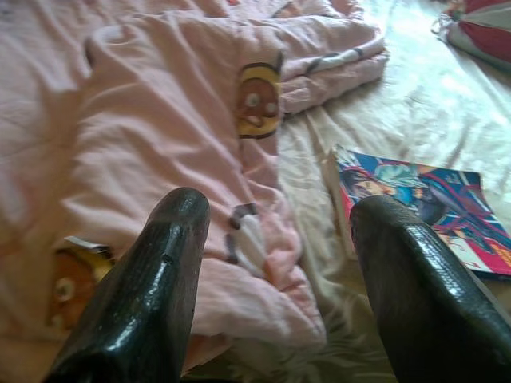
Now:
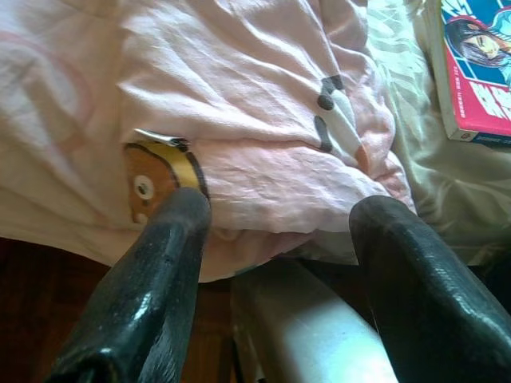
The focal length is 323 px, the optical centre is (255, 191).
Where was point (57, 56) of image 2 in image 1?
[16, 175]
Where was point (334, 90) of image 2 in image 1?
[246, 215]
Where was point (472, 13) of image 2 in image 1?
[360, 165]
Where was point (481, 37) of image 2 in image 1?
[368, 182]
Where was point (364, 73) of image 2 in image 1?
[273, 202]
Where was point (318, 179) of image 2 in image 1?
[223, 286]
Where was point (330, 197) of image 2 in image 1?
[232, 302]
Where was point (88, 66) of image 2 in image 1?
[41, 184]
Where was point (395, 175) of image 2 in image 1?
[299, 287]
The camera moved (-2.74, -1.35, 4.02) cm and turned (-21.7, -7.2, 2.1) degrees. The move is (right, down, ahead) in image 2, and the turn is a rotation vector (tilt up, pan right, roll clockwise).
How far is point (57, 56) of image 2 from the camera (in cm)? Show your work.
In image 1: (16, 175)
Lens distortion: small
Corrected for the turn = (16, 175) rotated by (21.7, 7.2, -2.1) degrees = (54, 59)
Parallax in x = 54 − 57 = -3 px, too small to triangulate
Depth ≈ 21.6 cm
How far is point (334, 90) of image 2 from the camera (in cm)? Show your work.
In image 1: (246, 215)
Lens distortion: small
Corrected for the turn = (246, 215) rotated by (21.7, 7.2, -2.1) degrees = (286, 89)
Parallax in x = 286 − 334 = -48 px
Pixels from centre = 286 − 255 = 31 px
Depth = (focal length × move right − pixels from centre × move ahead) ÷ parallax = (323 × (-2.74) − 31 × 4.02) ÷ (-48) = (-885.02 − 124.62) ÷ (-48) = -1009.64 ÷ (-48) = 21.0 cm
